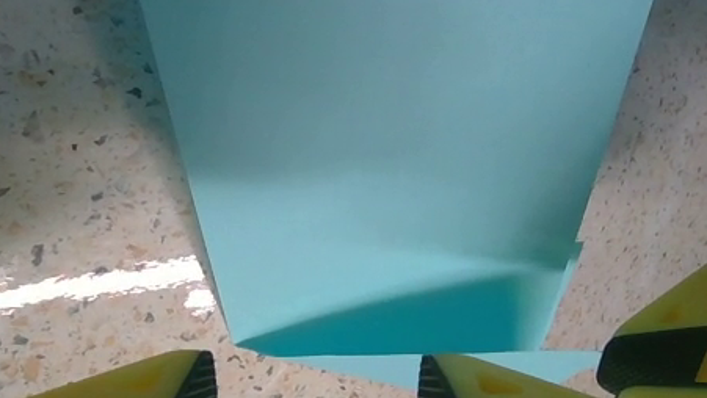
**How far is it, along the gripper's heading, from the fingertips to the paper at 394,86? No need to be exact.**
Estimated 0.05 m.

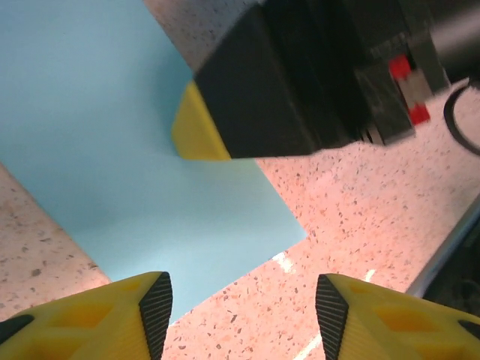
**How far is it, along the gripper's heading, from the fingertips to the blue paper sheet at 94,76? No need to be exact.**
Estimated 0.09 m.

